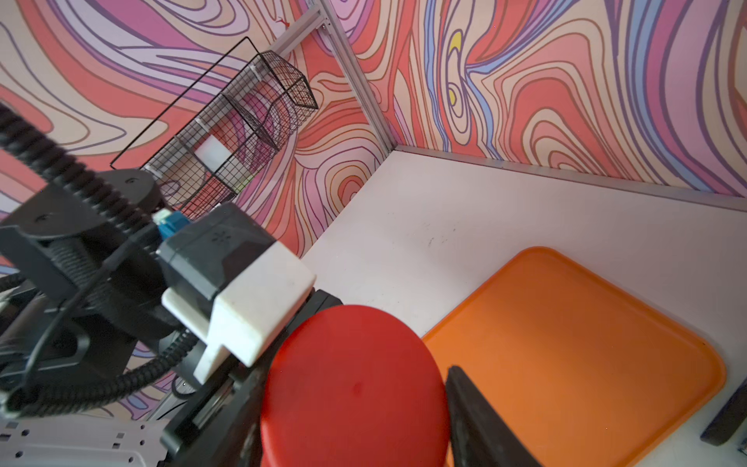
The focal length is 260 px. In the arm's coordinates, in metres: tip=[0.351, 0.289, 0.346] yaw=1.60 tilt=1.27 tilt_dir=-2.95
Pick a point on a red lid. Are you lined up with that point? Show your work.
Red lid: at (354, 407)
Where the gripper would land if it went straight down: (362, 382)
Gap right in the picture ≈ 0.003 m
Gap up in the picture ≈ -0.010 m
Picture right, in the arm's axes = (cos(yaw), sin(yaw)) = (cos(1.60), sin(1.60)) = (-0.029, 1.000)
Picture up, in the arm's axes = (-sin(yaw), cos(yaw)) = (-1.000, -0.029)
Move = gap right · picture right + gap up · picture up = 0.003 · (-0.029, 1.000) + (-0.010) · (-1.000, -0.029) = (0.010, 0.003) m
Target = tip + move = (0.351, 0.289) + (0.010, 0.003) = (0.361, 0.292) m
Length of the move = √(0.010² + 0.003²) = 0.010 m
Lined up (within 0.02 m)? 0.010 < 0.02, so yes
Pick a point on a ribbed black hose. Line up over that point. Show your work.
Ribbed black hose: at (107, 394)
Where the gripper would land if it went straight down: (362, 382)
Gap right in the picture ≈ -0.119 m
Gap up in the picture ≈ 0.002 m
Picture right, in the arm's axes = (cos(yaw), sin(yaw)) = (cos(1.60), sin(1.60)) = (-0.029, 1.000)
Picture up, in the arm's axes = (-sin(yaw), cos(yaw)) = (-1.000, -0.029)
Move = gap right · picture right + gap up · picture up = -0.119 · (-0.029, 1.000) + 0.002 · (-1.000, -0.029) = (0.001, -0.119) m
Target = tip + move = (0.351, 0.289) + (0.001, -0.119) = (0.352, 0.170) m
Length of the move = √(0.001² + (-0.119)²) = 0.119 m
Lined up before the move (within 0.02 m)? 0.119 ≥ 0.02, so no
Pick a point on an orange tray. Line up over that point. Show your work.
Orange tray: at (590, 372)
Where the gripper would land if it went straight down: (362, 382)
Gap right in the picture ≈ 0.137 m
Gap up in the picture ≈ 0.079 m
Picture right, in the arm's axes = (cos(yaw), sin(yaw)) = (cos(1.60), sin(1.60)) = (-0.029, 1.000)
Picture up, in the arm's axes = (-sin(yaw), cos(yaw)) = (-1.000, -0.029)
Move = gap right · picture right + gap up · picture up = 0.137 · (-0.029, 1.000) + 0.079 · (-1.000, -0.029) = (-0.083, 0.135) m
Target = tip + move = (0.351, 0.289) + (-0.083, 0.135) = (0.268, 0.424) m
Length of the move = √((-0.083)² + 0.135²) = 0.158 m
Lined up before the move (within 0.02 m)? 0.158 ≥ 0.02, so no
